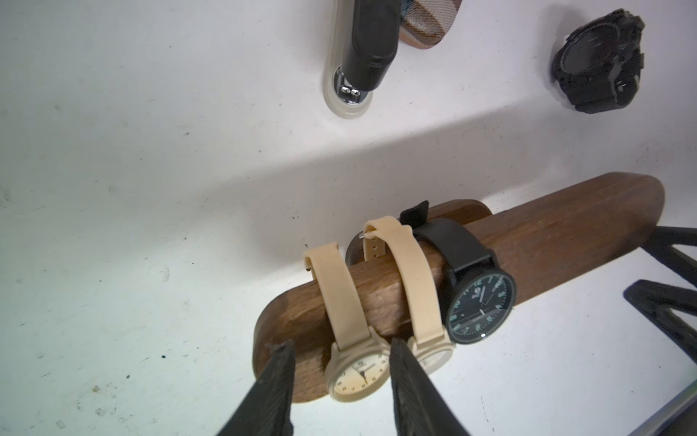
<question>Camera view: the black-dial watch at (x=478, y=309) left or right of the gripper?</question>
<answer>right</answer>
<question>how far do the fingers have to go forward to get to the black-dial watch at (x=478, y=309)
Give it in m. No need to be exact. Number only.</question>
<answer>0.02</answer>
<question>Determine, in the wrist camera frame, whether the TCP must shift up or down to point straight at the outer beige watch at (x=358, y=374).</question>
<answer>down</answer>
